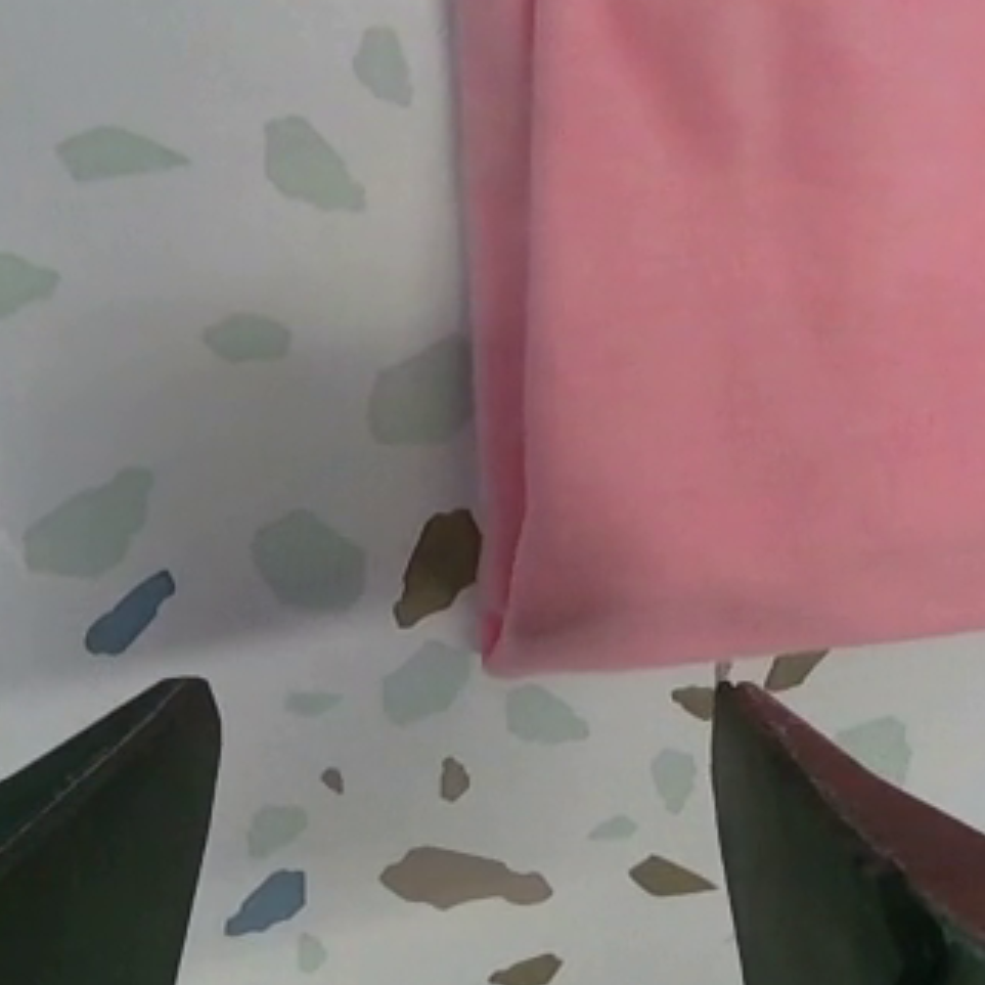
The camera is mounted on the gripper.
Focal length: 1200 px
> How far laterally do the gripper fingers have to travel to be aligned with the cloth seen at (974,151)? No need to be exact.
7 centimeters right
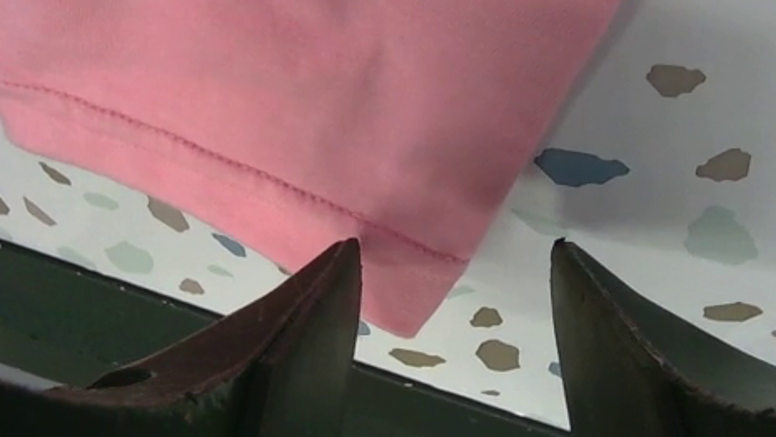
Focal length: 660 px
> How far laterally do the gripper fingers have to travel to be aligned with the cloth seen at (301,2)? No need to be exact.
3 centimeters left
